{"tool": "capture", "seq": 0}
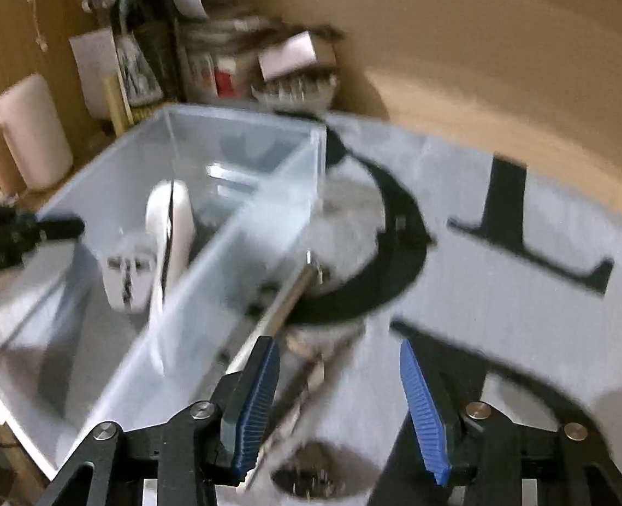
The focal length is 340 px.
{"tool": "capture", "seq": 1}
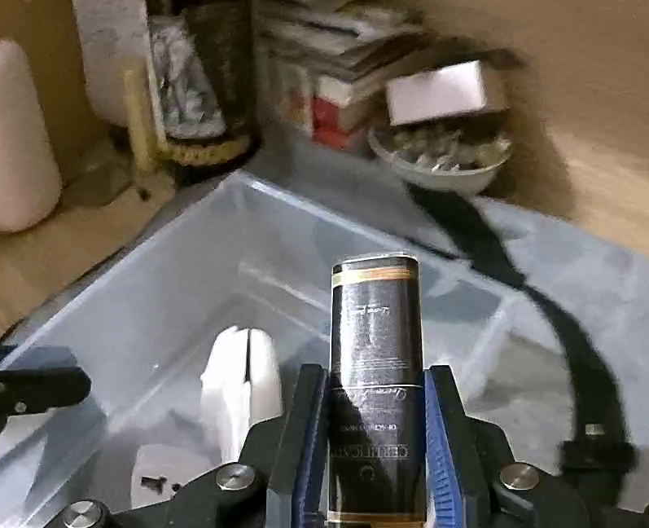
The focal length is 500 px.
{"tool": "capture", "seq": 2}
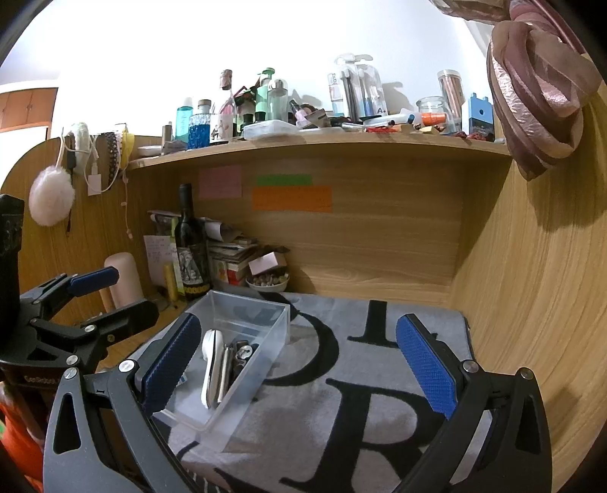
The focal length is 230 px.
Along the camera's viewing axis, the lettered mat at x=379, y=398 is 26.9 centimetres out.
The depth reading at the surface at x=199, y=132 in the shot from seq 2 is 39.0 centimetres.
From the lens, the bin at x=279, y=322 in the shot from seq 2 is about 35.7 centimetres away.
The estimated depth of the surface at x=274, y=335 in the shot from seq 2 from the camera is 34.1 centimetres.
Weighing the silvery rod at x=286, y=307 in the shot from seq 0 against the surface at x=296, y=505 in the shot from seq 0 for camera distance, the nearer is the surface at x=296, y=505 in the shot from seq 0.
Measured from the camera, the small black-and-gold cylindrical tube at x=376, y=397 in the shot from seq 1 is 11.5 centimetres away.
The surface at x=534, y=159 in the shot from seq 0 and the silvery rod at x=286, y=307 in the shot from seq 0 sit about 36.8 centimetres from each other.
